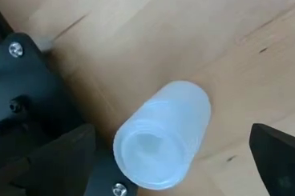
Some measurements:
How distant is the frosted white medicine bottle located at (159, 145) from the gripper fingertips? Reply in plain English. Approximately 1.2 cm.
